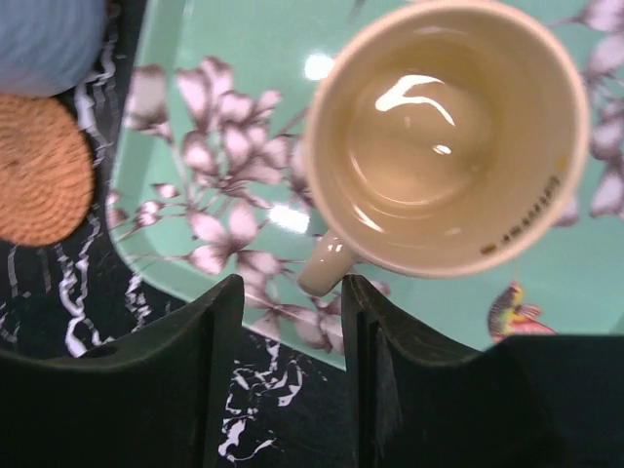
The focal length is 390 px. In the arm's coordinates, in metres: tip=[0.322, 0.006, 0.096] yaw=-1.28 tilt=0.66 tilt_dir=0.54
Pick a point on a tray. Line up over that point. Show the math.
Tray: pixel (209, 200)
Going straight down, the gripper lands at: (319, 234)
Offset right in the picture ≈ -0.067 m
Offset up in the picture ≈ 0.018 m
Picture right, in the arm's axes = (cos(yaw), sin(yaw)) = (cos(-1.28), sin(-1.28)) = (0.287, -0.958)
Picture up, in the arm's axes = (-sin(yaw), cos(yaw)) = (0.958, 0.287)
Move = offset right * picture right + offset up * picture up = -0.067 * (0.287, -0.958) + 0.018 * (0.958, 0.287) = (-0.002, 0.069) m
Target = tip + move = (0.322, 0.006) + (-0.002, 0.069) = (0.320, 0.075) m
Length of the move = sqrt((-0.002)^2 + 0.069^2) = 0.069 m
Lined up already (within 0.02 m)? 0.069 >= 0.02, so no
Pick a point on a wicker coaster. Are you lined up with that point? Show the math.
Wicker coaster: pixel (46, 173)
Going straight down, the gripper lands at: (319, 234)
Offset right in the picture ≈ -0.176 m
Offset up in the picture ≈ 0.033 m
Picture right, in the arm's axes = (cos(yaw), sin(yaw)) = (cos(-1.28), sin(-1.28)) = (0.287, -0.958)
Picture up, in the arm's axes = (-sin(yaw), cos(yaw)) = (0.958, 0.287)
Move = offset right * picture right + offset up * picture up = -0.176 * (0.287, -0.958) + 0.033 * (0.958, 0.287) = (-0.019, 0.178) m
Target = tip + move = (0.322, 0.006) + (-0.019, 0.178) = (0.303, 0.184) m
Length of the move = sqrt((-0.019)^2 + 0.178^2) = 0.179 m
Lined up (within 0.02 m)? 0.179 >= 0.02, so no
